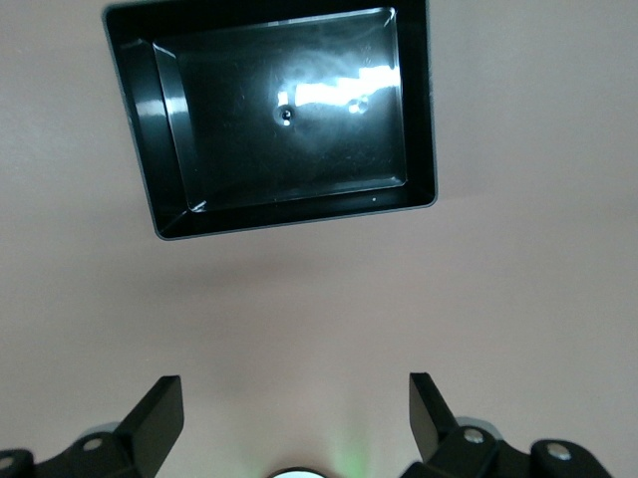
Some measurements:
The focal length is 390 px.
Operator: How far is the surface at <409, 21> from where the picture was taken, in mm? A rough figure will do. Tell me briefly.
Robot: 433 millimeters, roughly.
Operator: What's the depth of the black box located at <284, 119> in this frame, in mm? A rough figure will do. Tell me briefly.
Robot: About 505 millimeters from the camera.
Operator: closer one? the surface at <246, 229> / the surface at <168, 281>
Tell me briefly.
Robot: The surface at <246, 229>, by the look of it.
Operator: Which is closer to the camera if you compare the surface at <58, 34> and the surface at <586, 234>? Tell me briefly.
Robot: Closer: the surface at <58, 34>
